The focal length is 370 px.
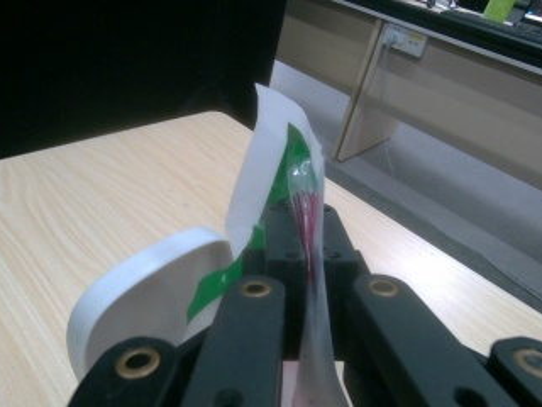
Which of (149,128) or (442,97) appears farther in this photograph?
(442,97)

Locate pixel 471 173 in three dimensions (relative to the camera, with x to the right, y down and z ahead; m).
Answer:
(1.184, -0.175, 2.193)

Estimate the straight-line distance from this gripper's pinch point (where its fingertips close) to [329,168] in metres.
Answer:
1.817

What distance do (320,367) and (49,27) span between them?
3.053ft

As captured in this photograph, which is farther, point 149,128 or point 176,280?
point 149,128

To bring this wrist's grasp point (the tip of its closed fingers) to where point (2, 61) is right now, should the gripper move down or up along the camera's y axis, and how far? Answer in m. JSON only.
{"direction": "up", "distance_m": 0.297}

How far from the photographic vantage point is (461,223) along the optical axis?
176.7 centimetres

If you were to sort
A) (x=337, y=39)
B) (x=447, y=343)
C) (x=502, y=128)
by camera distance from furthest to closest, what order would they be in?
1. (x=337, y=39)
2. (x=502, y=128)
3. (x=447, y=343)

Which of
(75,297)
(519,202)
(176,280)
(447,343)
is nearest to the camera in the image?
(447,343)

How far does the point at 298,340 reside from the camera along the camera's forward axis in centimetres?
8.1

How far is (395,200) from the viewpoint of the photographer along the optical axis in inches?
71.01

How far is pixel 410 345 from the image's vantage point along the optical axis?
0.184 ft

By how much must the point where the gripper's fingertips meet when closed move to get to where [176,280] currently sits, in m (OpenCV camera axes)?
(-0.043, 0.022, 0.031)

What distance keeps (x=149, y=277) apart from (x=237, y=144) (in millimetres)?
460

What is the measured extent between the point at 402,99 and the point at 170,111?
3.338 ft

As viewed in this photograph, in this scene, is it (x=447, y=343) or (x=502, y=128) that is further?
(x=502, y=128)

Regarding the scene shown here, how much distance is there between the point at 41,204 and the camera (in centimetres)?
38.8

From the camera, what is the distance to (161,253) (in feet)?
0.437

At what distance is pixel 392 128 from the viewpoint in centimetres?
220.5

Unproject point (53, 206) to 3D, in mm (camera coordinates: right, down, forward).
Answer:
(-236, 3, 390)

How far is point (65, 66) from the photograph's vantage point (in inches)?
32.73

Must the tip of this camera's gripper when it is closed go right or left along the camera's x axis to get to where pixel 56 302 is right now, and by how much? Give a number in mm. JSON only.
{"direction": "left", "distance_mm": 187}

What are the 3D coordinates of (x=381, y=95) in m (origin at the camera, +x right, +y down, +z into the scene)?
(0.501, -0.486, 1.675)

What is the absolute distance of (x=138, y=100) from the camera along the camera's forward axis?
104.2 centimetres

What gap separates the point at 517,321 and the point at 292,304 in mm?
422

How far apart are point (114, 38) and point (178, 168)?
594mm

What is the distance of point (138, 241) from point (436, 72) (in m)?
1.463
